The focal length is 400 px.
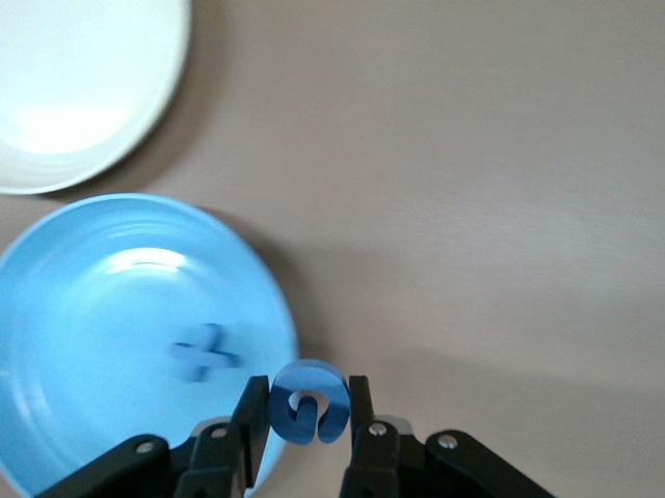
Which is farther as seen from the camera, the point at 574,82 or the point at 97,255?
the point at 97,255

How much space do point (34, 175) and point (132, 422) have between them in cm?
16.6

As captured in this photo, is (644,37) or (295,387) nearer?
(295,387)

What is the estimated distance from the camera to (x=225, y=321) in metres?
0.244

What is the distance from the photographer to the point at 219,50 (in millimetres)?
249

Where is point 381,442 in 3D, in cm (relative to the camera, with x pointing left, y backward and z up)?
(-1.3, -11.1, -5.3)

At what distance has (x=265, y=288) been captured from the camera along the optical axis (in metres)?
0.226

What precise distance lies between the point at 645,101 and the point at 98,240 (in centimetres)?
33.1

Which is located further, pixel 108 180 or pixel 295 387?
pixel 108 180

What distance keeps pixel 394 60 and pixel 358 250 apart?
0.115 metres

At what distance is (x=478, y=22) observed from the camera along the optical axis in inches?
9.19

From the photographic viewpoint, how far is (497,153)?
0.764ft

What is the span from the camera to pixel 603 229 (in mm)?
227

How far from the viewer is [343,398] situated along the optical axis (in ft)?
0.471

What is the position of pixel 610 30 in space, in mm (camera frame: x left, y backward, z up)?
(-157, -226, 125)

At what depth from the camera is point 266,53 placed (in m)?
0.246

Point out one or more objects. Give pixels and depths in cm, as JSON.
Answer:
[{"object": "blue letter", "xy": [306, 402], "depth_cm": 14.9}]

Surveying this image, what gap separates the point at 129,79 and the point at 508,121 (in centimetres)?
23.3
